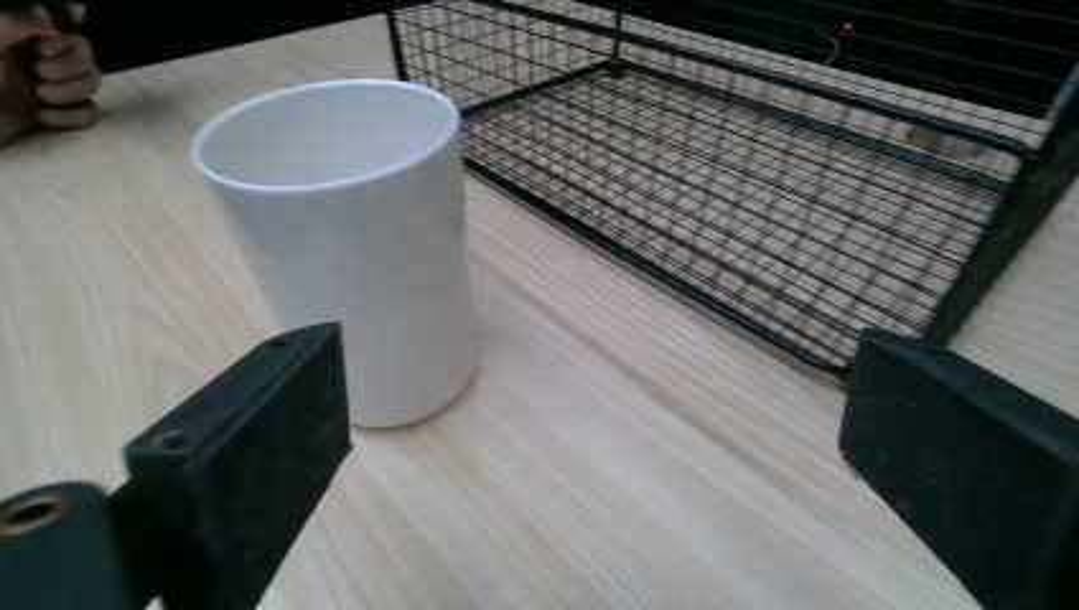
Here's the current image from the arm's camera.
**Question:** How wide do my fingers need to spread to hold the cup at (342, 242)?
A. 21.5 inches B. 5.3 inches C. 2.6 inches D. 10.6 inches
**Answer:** C

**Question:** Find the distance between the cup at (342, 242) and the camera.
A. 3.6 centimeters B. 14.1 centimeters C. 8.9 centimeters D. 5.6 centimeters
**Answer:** B

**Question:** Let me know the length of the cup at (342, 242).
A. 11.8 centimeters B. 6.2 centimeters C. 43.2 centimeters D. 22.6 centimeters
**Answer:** A

